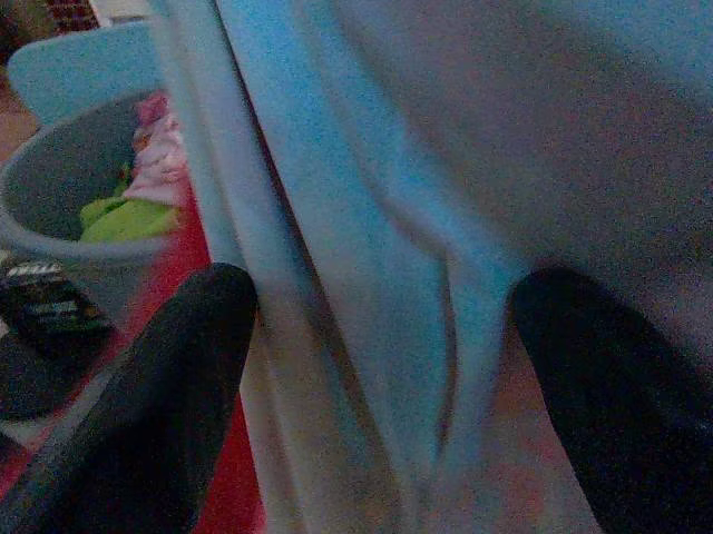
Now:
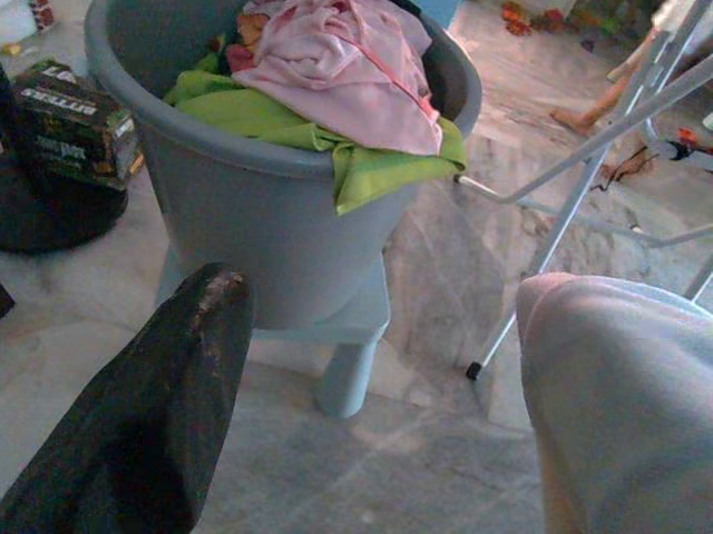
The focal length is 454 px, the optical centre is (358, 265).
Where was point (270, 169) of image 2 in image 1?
[149, 257]
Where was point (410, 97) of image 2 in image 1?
hidden
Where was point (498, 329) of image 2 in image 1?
hidden
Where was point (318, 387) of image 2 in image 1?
hidden
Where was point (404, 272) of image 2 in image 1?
hidden
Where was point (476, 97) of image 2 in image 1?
hidden
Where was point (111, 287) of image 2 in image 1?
hidden
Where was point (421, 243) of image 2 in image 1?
hidden
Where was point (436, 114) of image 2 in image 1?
hidden
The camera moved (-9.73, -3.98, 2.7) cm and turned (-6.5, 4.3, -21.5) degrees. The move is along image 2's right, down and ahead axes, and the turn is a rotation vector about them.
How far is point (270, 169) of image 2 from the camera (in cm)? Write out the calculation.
In image 1: (149, 257)
Lens distortion: small
With the camera's turn undone = (149, 257) rotated by (6.5, -4.3, 21.5) degrees = (131, 118)
Shift in x = 131 - 270 = -139 px
Pixels from centre = 131 - 358 = -227 px
Depth = (focal length * move right - pixels from centre * move ahead) / shift = (454 * (-9.73) - (-227) * 2.7) / (-139) = (-4417.42 - (-612.9)) / (-139) = -3804.52 / (-139) = 27.4 cm
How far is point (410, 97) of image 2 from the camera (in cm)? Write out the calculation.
In image 1: hidden, so can't triangulate
Estimated depth: about 31.4 cm
